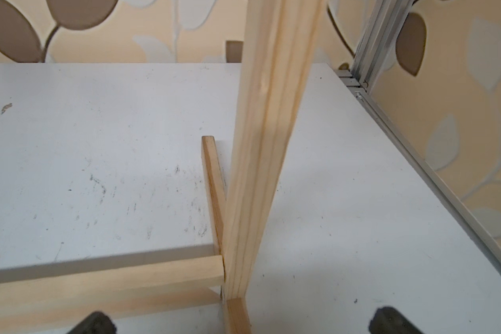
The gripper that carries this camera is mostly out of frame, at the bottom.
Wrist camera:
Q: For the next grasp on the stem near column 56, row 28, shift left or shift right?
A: Left, no doubt.
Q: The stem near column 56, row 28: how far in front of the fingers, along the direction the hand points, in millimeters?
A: Something like 321 mm.
